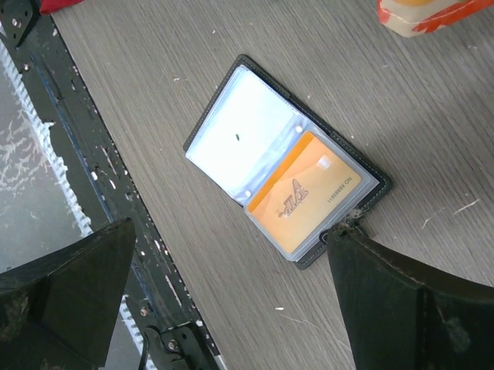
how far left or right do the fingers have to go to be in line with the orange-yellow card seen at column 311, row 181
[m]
0.060 right
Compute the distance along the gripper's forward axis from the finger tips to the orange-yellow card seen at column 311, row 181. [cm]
8.3
